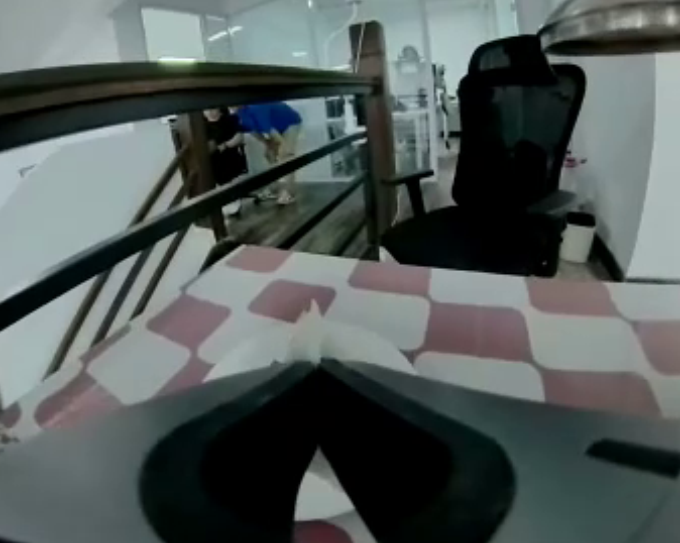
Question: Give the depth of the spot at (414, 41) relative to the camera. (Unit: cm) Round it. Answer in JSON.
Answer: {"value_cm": 266}

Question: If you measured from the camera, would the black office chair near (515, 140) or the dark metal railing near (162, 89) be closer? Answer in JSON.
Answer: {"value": "dark metal railing"}

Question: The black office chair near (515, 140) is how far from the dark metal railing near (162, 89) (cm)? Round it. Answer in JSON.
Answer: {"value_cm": 112}

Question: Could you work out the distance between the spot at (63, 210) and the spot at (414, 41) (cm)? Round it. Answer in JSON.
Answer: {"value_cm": 352}

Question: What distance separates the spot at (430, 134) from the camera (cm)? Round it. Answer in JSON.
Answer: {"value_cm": 310}

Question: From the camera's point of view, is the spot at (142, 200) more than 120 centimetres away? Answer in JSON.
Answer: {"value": true}

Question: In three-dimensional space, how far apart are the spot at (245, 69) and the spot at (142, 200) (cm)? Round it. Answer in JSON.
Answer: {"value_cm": 170}

